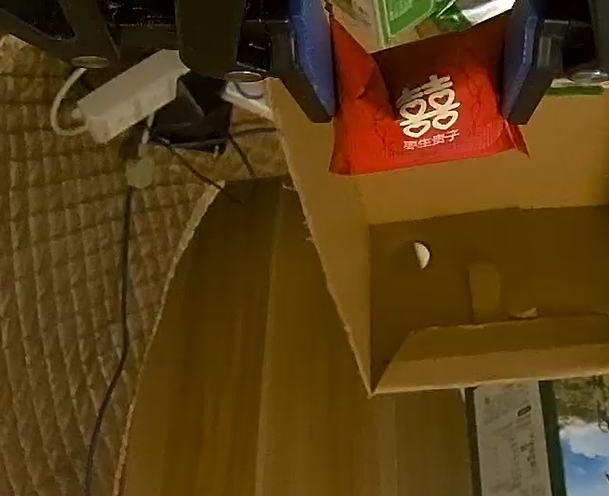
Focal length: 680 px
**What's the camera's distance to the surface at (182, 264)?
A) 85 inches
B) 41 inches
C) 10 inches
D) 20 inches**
B) 41 inches

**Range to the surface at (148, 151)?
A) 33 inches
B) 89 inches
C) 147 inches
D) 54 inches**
A) 33 inches

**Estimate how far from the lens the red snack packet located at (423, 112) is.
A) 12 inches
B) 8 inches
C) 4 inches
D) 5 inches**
D) 5 inches

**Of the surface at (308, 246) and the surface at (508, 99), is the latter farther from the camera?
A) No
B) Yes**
A) No

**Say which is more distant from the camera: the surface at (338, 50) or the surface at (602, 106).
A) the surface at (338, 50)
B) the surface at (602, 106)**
B) the surface at (602, 106)

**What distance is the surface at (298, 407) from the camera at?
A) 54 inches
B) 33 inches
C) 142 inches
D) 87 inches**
B) 33 inches

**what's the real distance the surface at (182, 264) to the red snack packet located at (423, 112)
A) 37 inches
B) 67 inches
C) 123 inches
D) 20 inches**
A) 37 inches

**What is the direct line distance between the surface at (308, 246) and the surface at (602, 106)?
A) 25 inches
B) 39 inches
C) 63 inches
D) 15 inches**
A) 25 inches

